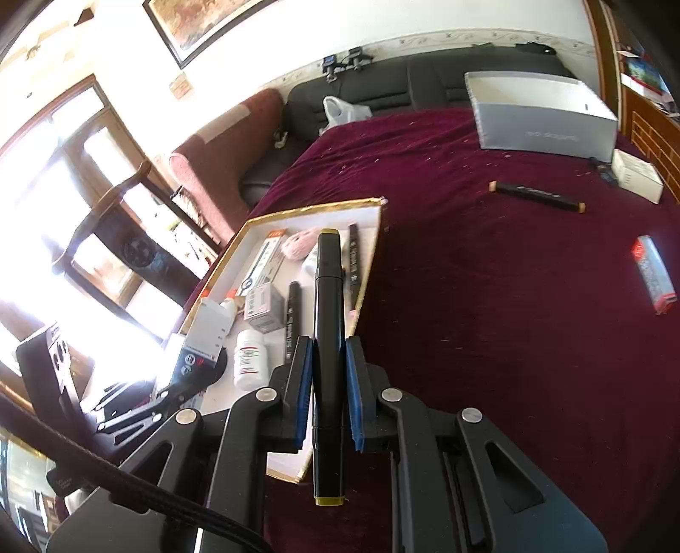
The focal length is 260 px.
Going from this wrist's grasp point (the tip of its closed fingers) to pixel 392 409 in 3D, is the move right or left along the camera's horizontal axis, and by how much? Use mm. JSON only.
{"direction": "right", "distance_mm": 18}

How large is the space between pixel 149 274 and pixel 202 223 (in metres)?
0.921

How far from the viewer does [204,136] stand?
1098 millimetres

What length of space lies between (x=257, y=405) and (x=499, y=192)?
1.215ft

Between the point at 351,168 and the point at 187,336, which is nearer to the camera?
the point at 187,336

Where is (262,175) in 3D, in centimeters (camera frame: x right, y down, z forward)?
(-34.5, -55.8, 129.4)

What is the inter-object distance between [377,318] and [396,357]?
1.84 inches

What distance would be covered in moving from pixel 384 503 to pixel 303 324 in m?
0.199

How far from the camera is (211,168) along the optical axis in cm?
117.7

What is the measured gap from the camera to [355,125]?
630mm

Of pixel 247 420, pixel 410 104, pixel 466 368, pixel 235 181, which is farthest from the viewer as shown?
pixel 235 181

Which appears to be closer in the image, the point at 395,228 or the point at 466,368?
the point at 466,368

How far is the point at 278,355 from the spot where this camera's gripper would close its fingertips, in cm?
15.6

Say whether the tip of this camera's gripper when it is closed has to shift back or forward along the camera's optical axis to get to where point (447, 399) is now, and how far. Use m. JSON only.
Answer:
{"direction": "forward", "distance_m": 0.051}

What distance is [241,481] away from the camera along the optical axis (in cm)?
4.4

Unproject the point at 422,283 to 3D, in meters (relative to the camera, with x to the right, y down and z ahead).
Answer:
(0.099, 0.003, 0.259)

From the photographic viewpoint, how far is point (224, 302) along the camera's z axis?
32.2cm

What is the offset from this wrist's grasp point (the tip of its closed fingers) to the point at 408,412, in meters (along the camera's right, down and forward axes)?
(0.023, 0.002, -0.062)

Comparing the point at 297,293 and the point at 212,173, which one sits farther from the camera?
the point at 212,173

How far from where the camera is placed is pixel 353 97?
3.920 feet

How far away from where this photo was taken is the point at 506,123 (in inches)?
11.57

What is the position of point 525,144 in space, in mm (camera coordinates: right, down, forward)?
(340, -232, 308)

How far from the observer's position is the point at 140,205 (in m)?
2.425

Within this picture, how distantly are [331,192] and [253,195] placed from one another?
3.441 ft

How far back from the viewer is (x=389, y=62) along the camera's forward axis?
1.042 meters

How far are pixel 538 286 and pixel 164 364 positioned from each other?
0.355m

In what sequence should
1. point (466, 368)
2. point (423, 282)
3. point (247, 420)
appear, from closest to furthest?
point (247, 420), point (466, 368), point (423, 282)
